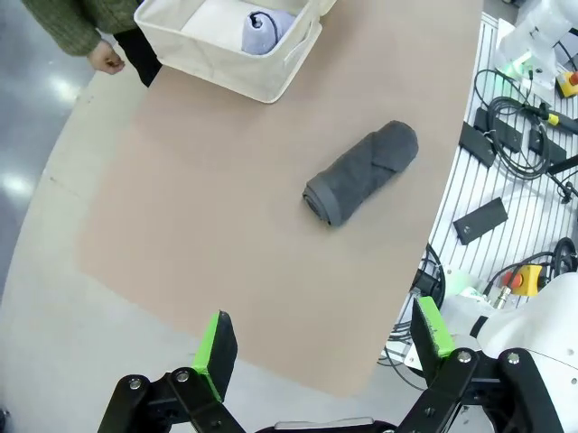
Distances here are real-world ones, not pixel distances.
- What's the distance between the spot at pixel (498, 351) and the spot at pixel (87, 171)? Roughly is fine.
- 176 cm.
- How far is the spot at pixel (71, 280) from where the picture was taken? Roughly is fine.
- 137 cm.
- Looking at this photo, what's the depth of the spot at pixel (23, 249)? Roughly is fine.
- 140 cm.
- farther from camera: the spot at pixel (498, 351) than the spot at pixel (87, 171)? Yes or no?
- No.
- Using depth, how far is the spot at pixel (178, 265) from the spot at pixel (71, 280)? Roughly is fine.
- 125 cm.
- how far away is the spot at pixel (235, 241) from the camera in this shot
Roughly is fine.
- 54 cm.
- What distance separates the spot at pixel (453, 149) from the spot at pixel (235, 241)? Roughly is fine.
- 44 cm.
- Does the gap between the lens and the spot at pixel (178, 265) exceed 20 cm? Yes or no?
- Yes.
